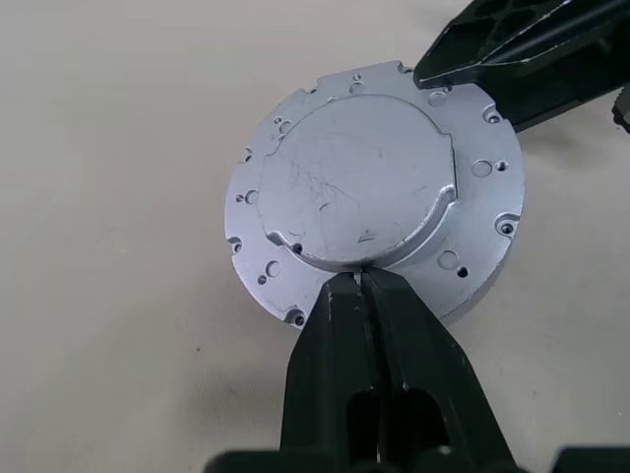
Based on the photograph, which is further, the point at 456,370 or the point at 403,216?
the point at 403,216

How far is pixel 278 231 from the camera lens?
0.11 m

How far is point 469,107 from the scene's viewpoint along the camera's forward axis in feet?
0.36

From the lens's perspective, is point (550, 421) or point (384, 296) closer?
point (384, 296)

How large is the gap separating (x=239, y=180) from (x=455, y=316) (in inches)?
3.05

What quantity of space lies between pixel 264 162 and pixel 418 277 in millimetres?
61

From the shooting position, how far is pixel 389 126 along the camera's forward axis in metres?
0.11

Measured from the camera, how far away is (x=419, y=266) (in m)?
0.10

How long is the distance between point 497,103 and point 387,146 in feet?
0.15

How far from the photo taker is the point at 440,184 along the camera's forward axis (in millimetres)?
100

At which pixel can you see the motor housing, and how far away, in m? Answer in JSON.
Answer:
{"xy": [378, 192], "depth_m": 0.105}

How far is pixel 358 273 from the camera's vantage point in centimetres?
10.2

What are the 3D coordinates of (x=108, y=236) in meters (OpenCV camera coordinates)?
(-0.079, 0.000, 0.149)

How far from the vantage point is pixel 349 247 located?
101mm

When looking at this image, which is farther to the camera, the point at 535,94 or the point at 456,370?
the point at 535,94

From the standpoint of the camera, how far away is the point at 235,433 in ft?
0.38

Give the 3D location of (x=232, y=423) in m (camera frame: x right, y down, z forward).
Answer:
(-0.025, 0.056, 0.117)

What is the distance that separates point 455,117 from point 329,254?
5.3cm
